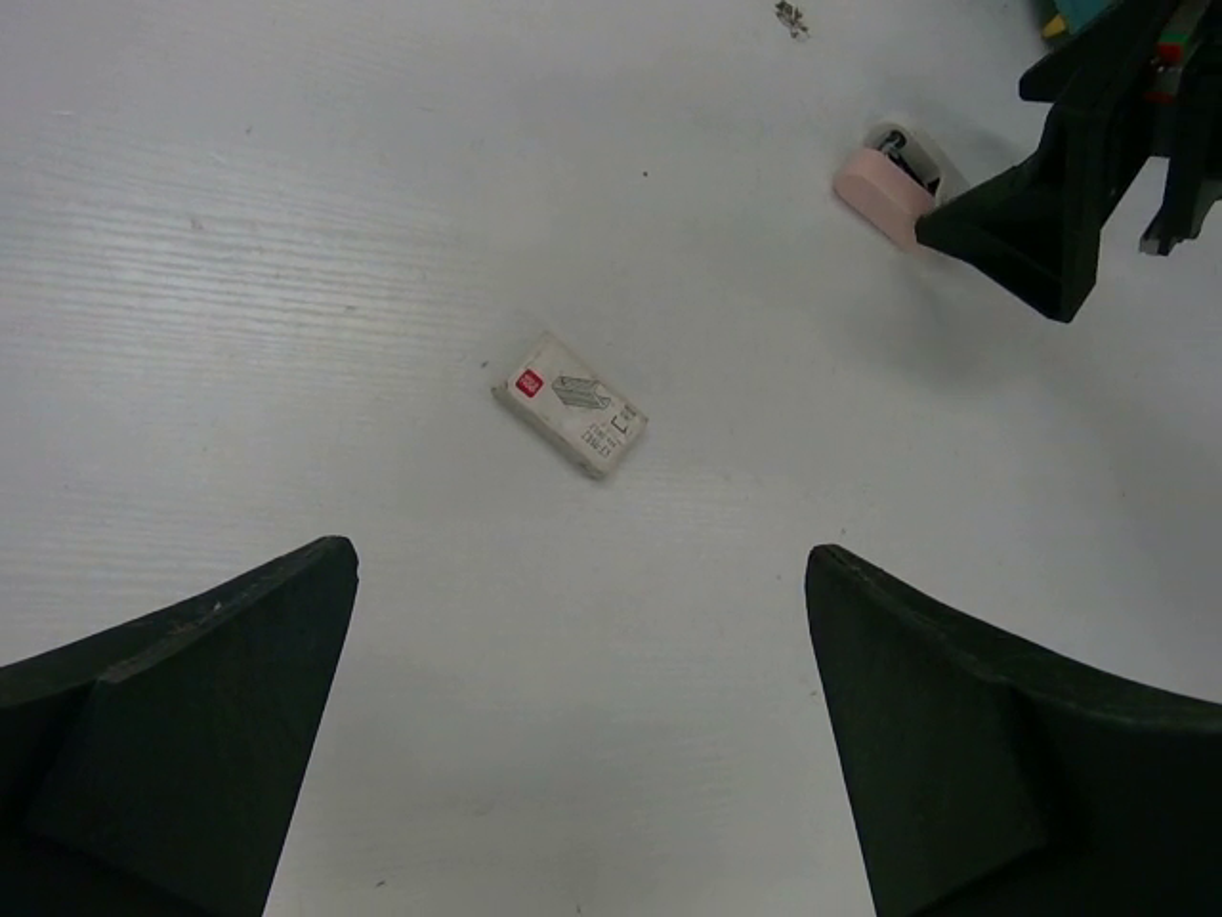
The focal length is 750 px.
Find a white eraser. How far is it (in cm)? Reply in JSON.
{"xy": [554, 390], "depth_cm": 28.6}
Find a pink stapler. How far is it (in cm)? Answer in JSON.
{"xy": [898, 176], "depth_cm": 33.6}
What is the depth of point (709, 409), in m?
0.32
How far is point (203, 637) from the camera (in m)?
0.10
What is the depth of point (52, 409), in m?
0.24
